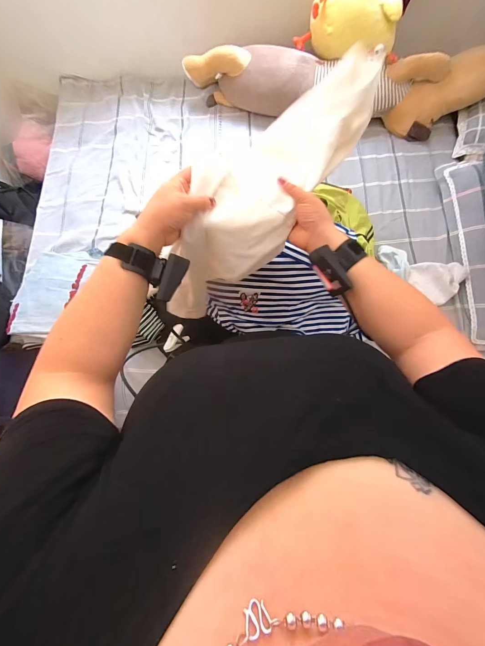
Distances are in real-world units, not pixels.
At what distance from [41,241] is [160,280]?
0.928 meters

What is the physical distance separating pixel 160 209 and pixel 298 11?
4.833ft

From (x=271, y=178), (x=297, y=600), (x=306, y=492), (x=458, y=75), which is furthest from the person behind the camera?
(x=458, y=75)

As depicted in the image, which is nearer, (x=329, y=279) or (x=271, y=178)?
(x=329, y=279)

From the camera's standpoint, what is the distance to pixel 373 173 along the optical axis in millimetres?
1007

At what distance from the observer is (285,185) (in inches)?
14.56

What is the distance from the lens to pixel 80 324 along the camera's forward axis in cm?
30.0

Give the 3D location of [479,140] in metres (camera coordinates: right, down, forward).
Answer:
(0.977, -0.758, 0.952)

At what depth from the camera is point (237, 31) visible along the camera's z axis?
1.140 meters

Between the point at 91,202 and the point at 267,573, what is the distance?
3.989 feet

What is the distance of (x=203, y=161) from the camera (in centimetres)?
104.2

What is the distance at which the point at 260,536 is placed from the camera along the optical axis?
0.530 feet

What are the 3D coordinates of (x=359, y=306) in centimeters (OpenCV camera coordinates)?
(16.2, -2.5, 34.3)

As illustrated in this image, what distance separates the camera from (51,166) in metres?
1.059

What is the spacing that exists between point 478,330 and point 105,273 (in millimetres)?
1090

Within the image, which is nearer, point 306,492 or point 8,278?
point 306,492

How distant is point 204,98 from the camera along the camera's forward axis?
109.6 centimetres

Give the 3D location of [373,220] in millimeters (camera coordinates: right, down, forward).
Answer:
(514, -405, 948)

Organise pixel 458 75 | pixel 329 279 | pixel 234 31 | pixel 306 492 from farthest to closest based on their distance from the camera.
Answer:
pixel 234 31
pixel 458 75
pixel 329 279
pixel 306 492

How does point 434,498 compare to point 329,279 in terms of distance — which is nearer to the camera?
point 434,498

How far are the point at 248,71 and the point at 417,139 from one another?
0.769 meters

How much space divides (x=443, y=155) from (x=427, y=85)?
0.274 m

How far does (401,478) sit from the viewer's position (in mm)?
166
